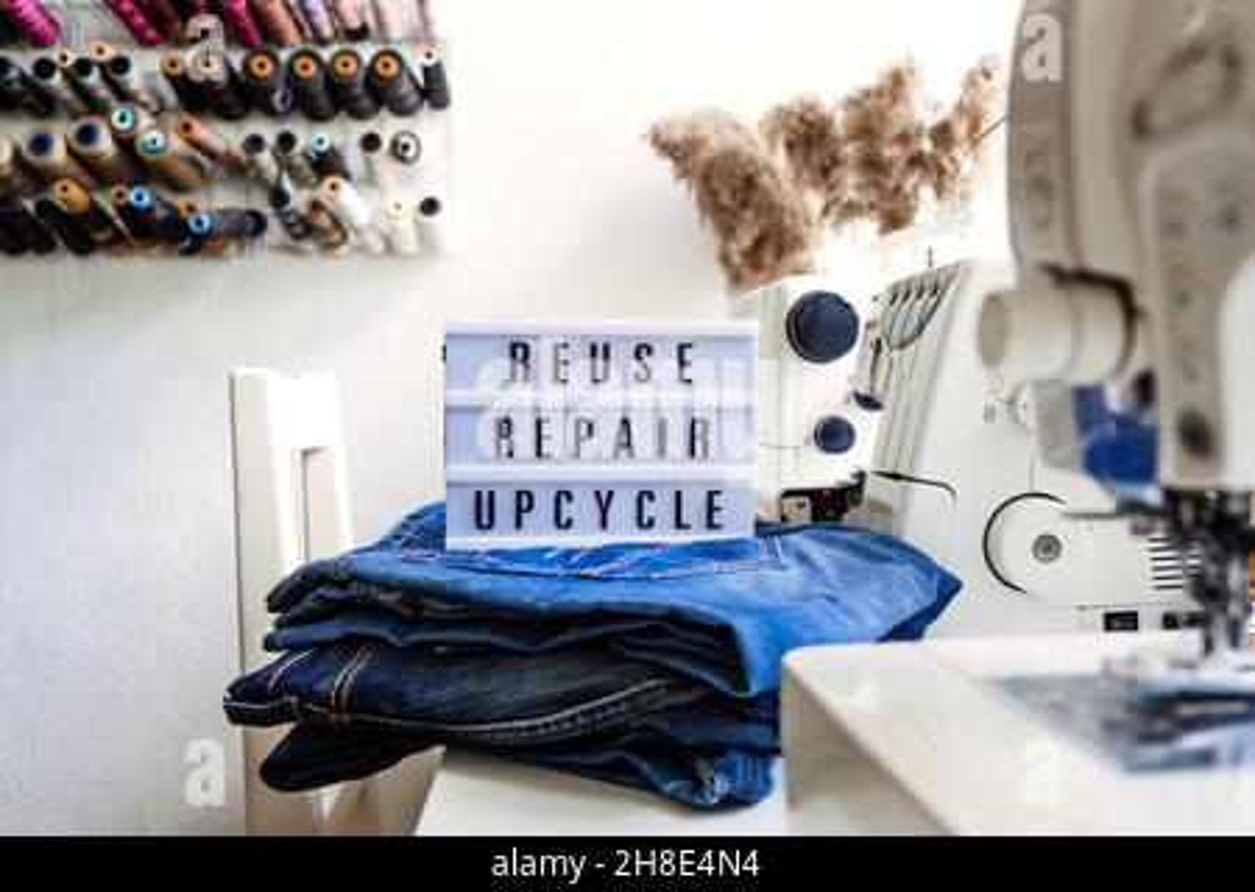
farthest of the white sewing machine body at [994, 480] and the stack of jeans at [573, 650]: The white sewing machine body.
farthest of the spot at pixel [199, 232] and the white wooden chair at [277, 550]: The spot at pixel [199, 232].
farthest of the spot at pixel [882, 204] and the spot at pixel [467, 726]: The spot at pixel [882, 204].
